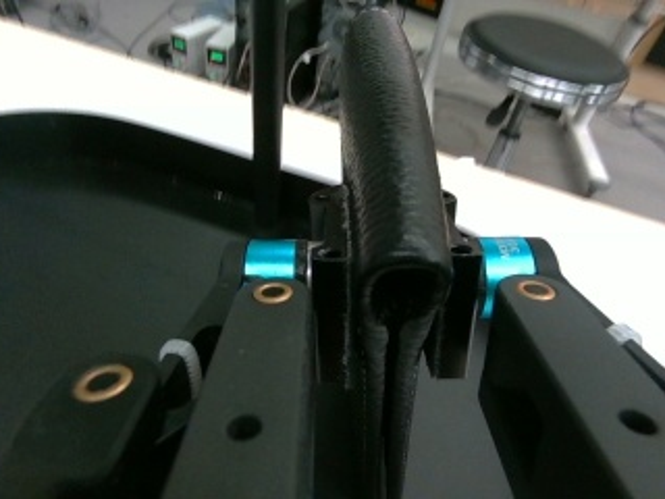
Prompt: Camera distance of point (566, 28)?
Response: 35.9 inches

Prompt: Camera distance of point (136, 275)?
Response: 7.6 inches

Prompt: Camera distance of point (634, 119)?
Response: 73.3 inches

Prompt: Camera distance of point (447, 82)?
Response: 73.4 inches

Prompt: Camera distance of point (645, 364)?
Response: 2.8 inches

